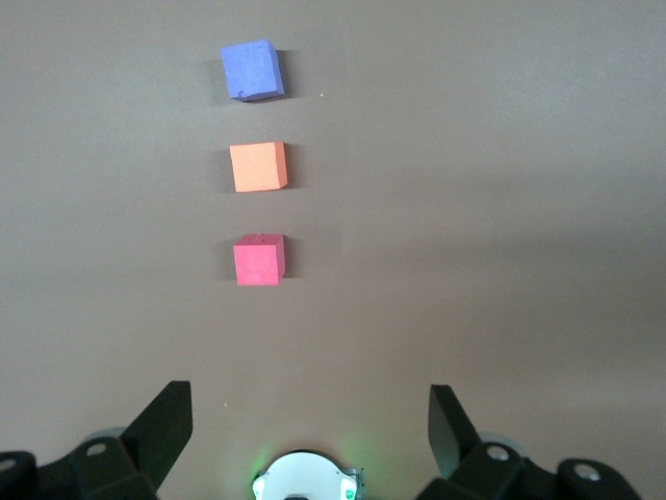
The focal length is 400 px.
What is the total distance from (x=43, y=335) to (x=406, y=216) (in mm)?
629

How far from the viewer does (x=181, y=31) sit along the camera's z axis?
1.749 feet

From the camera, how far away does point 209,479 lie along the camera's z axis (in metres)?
0.746

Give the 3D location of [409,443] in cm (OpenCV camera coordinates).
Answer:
(12.9, 33.2, 70.6)

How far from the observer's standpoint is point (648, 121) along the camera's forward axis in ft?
1.792

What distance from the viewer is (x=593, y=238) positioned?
0.593 metres

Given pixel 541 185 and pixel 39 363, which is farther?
pixel 39 363

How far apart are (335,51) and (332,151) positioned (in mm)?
130

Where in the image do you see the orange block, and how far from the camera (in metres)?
[258,167], 0.519 metres

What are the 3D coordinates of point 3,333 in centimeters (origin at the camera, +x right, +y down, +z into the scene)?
(-55.8, 13.3, 67.1)

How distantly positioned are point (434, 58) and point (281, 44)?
204 millimetres

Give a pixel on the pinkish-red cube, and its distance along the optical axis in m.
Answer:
(258, 260), 0.560 m

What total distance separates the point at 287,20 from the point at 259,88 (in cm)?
10.9

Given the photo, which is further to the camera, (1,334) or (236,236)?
(1,334)

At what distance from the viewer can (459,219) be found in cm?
59.2

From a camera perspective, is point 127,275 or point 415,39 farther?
point 127,275

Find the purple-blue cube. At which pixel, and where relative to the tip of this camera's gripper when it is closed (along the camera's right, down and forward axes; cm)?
(252, 71), offset (-9.3, -28.7, 32.9)

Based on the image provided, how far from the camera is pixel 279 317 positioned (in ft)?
2.121

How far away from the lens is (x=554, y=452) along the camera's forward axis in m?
0.703

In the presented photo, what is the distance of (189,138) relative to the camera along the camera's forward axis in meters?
0.573
